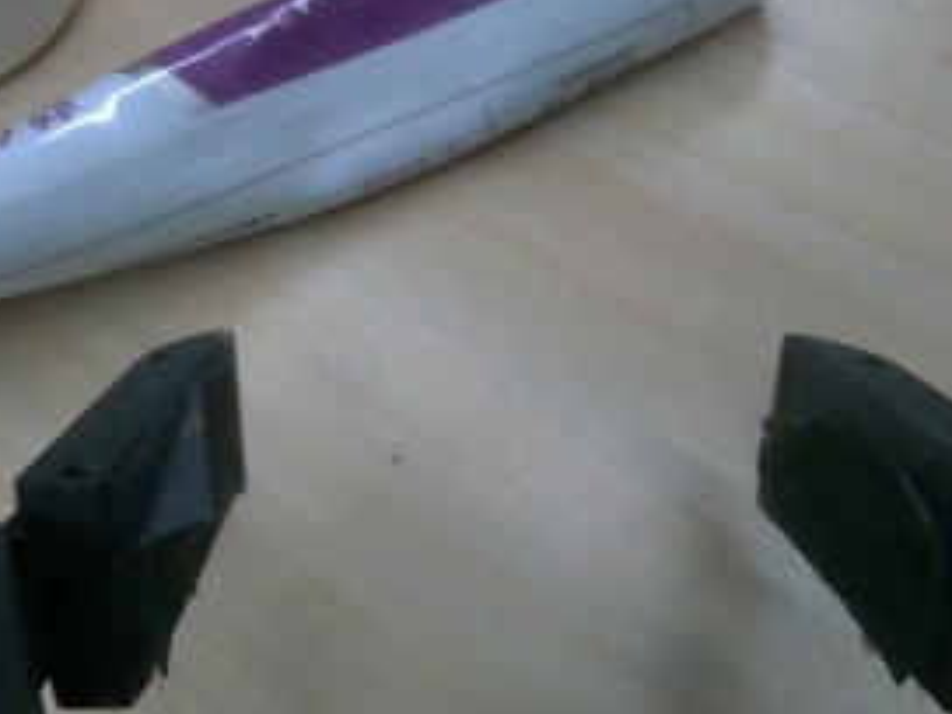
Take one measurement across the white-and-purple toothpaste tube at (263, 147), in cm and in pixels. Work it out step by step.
True size ≈ 3.5 cm
Endpoints: (213, 24), (293, 218)
Apparent size = sqrt((293 - 213)^2 + (218 - 24)^2) = 210 px
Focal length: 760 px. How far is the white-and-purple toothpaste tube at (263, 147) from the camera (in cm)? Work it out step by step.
Depth = focal length * true size / apparent size = 760 * 3.5 / 210 = 12.7 cm
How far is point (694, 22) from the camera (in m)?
0.15
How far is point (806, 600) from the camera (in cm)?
11.4
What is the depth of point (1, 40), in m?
0.16
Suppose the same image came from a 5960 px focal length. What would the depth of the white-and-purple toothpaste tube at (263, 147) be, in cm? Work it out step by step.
Depth = focal length * true size / apparent size = 5960 * 3.5 / 210 = 99.3 cm
